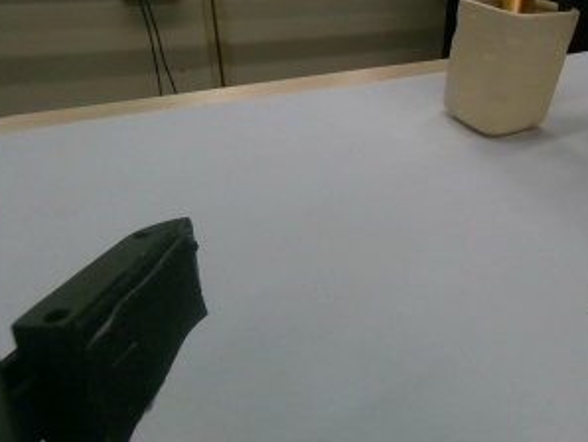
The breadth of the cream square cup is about 0.098 meters.
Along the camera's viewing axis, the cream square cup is 0.344 meters out.
